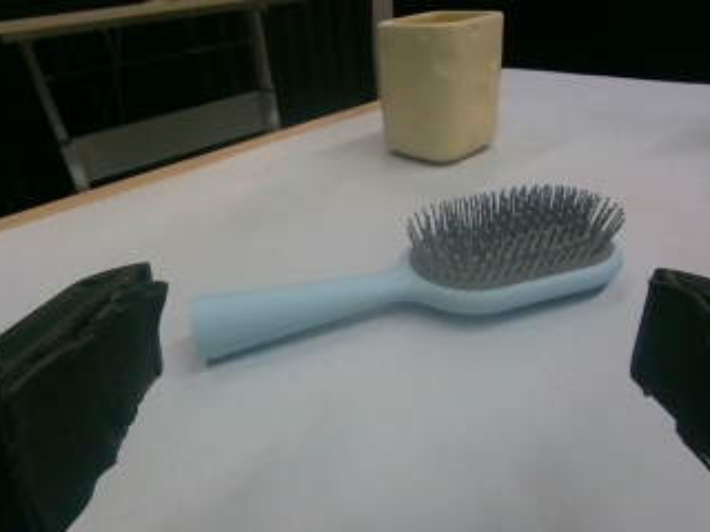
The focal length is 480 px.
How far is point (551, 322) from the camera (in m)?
0.233
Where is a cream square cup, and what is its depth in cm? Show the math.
Location: (440, 85)
Edges: (378, 87), (498, 87)
Apparent size = 498 - 378 = 120 px
Real size ~ 10.2 cm
Distance from the camera = focal length * real size / apparent size = 480 * 10.2 / 120 = 40.8 cm
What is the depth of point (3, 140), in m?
1.455
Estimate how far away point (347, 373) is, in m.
0.217
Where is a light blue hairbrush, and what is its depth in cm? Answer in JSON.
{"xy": [455, 260], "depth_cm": 23.6}
